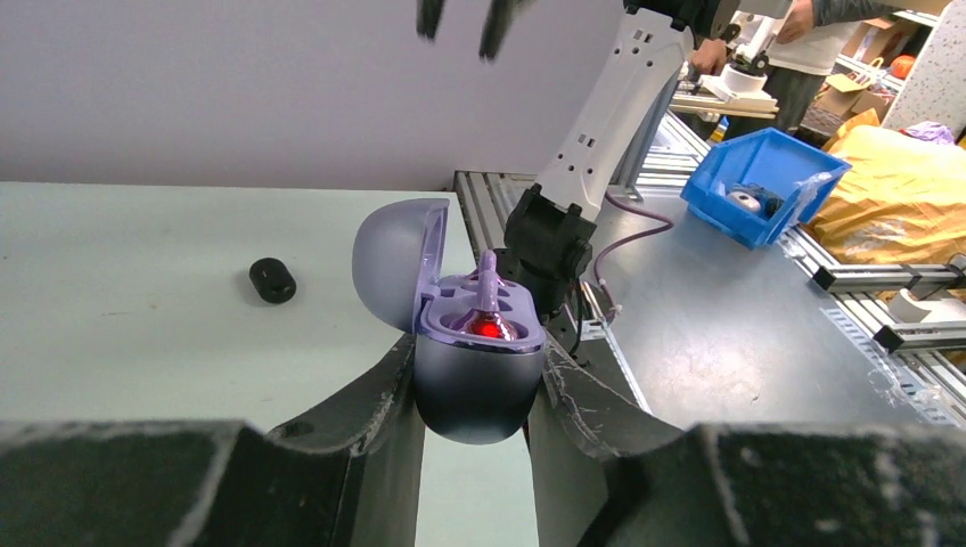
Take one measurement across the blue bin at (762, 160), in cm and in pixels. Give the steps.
Actual span ~ 21.4 cm
Edges: (709, 151), (814, 215)
Span in pixels = sqrt((814 - 709)**2 + (215 - 151)**2) = 123 px
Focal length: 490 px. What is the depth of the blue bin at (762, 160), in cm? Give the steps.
Distance from the camera = focal length * actual span / span in pixels = 490 * 21.4 / 123 = 85.3 cm
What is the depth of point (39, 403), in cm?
41.0
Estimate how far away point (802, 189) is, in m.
0.712
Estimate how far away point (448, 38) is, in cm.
66.7
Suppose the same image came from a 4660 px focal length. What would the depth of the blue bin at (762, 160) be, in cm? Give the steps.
Distance from the camera = focal length * actual span / span in pixels = 4660 * 21.4 / 123 = 810.8 cm
